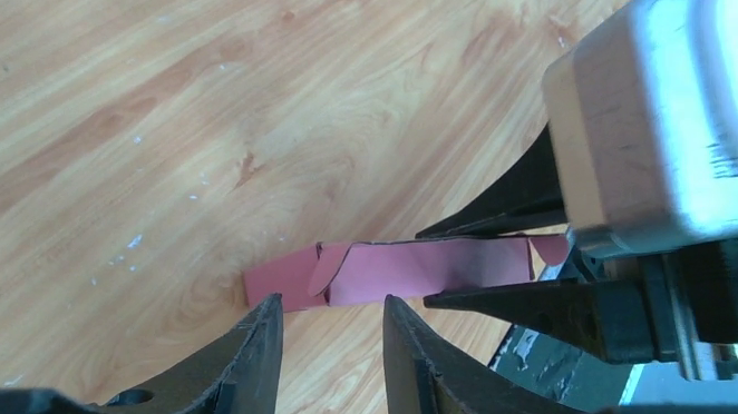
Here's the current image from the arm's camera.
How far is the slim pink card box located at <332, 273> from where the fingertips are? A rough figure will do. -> 4cm
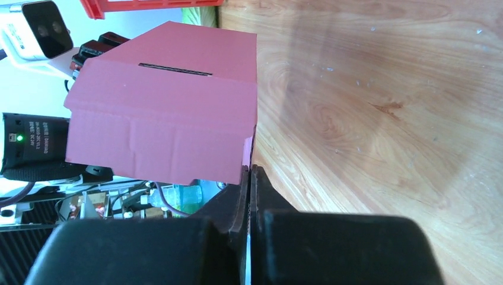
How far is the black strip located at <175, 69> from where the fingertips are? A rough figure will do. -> 7cm
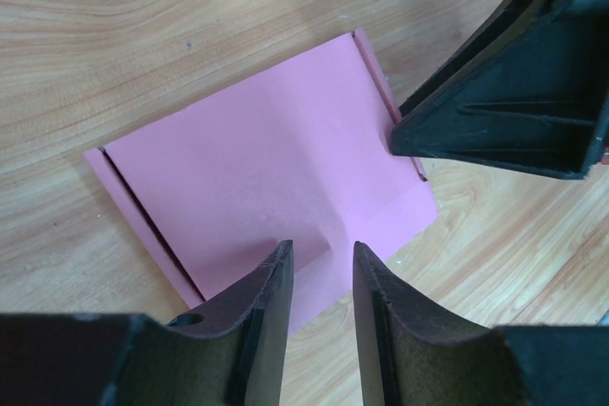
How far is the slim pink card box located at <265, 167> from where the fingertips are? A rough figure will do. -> 4cm
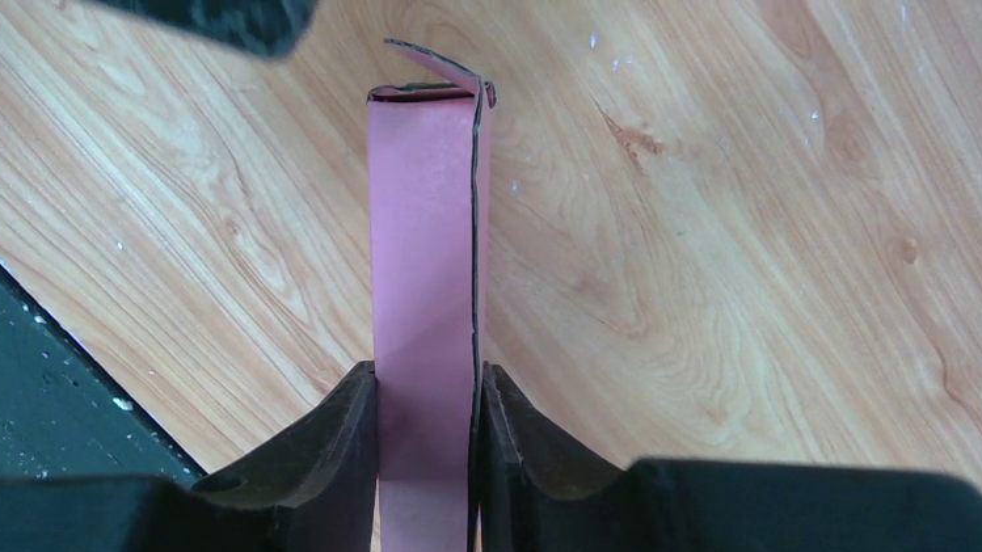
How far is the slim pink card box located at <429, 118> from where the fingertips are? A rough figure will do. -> 7cm
